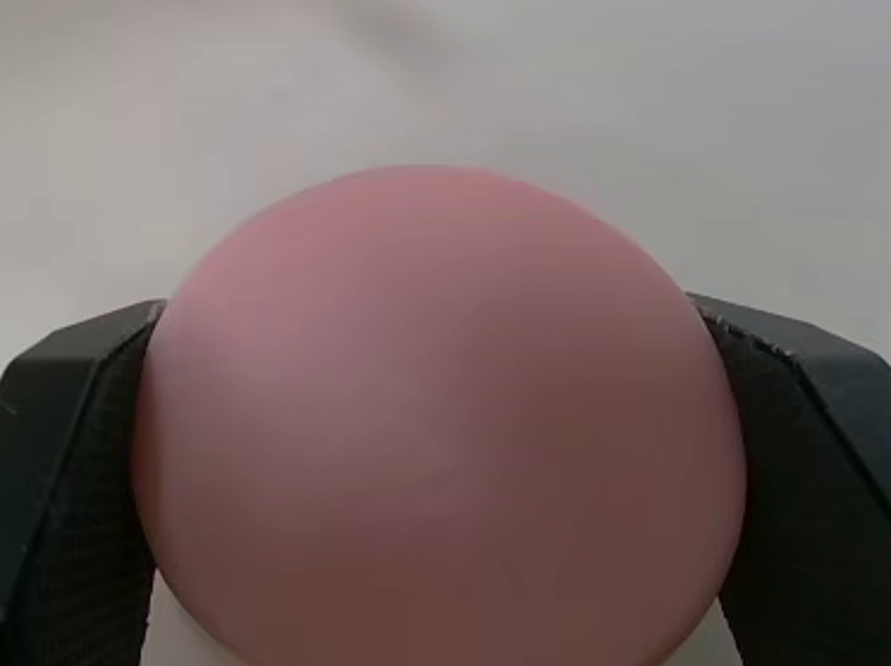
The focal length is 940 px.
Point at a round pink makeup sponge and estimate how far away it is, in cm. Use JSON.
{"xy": [440, 466], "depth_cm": 7.1}
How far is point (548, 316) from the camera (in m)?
0.078
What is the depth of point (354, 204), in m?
0.086
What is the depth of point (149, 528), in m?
0.076
